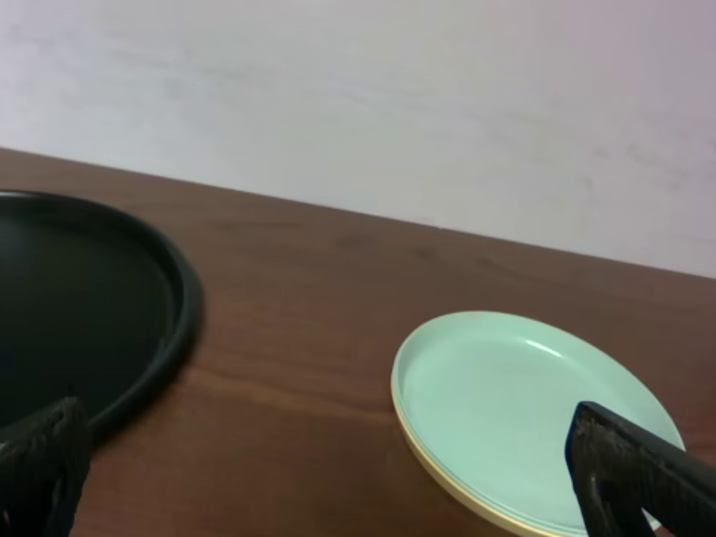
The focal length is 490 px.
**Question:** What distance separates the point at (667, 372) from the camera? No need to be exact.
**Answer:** 0.45 meters.

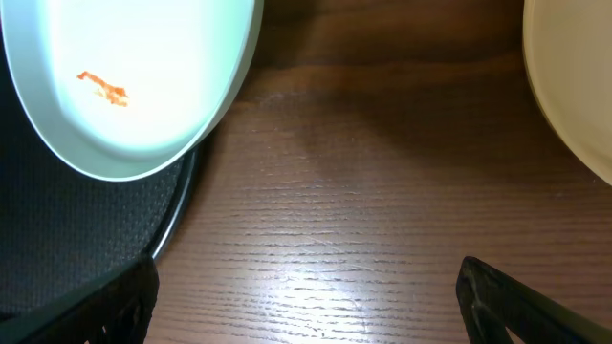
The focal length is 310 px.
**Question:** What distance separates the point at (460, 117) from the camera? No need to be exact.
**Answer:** 0.16 meters.

